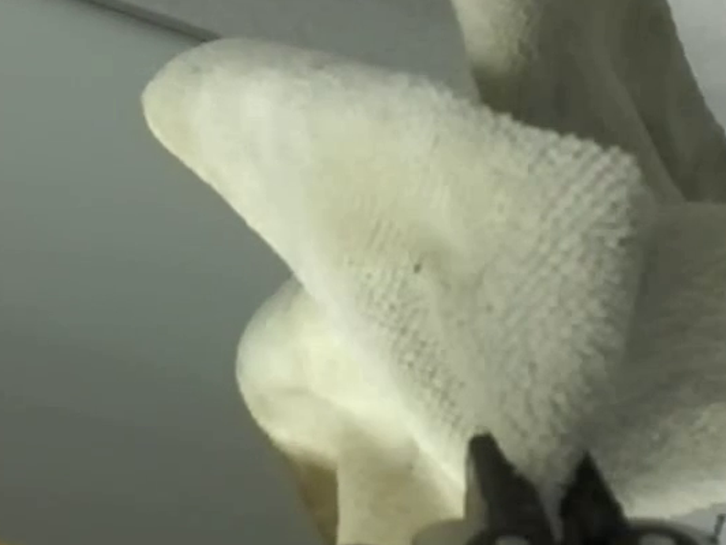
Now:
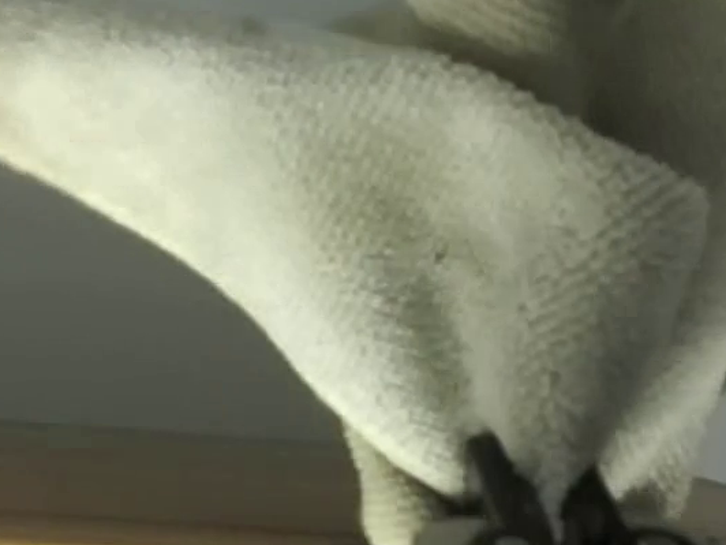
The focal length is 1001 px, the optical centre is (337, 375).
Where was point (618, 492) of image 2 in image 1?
moved
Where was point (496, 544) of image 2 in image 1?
on the gripper
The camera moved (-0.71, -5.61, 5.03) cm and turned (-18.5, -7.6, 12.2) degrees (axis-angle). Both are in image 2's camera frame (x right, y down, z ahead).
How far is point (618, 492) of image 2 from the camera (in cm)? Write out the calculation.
Match in image 1: it moved, so can't triangulate
Estimated depth ≈ 15.6 cm
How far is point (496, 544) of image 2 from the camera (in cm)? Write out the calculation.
Match in image 1: it moves with the camera, so can't triangulate
Estimated depth ≈ 12.9 cm
